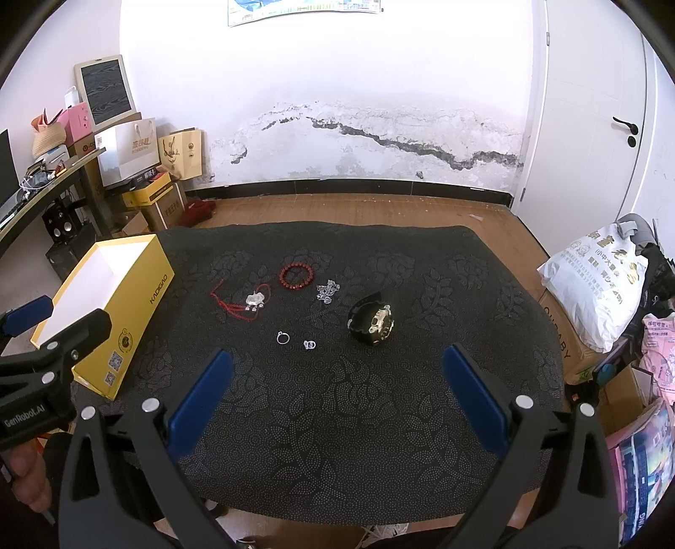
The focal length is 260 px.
Input: Planning a pinch grasp on the watch: how wide is it? Tell me briefly.
Output: The breadth of the watch is about 6.9 cm.
Input: Please tell me the depth of the watch as seen from the camera. Tell me briefly.
Output: The distance between the lens and the watch is 34.0 cm.
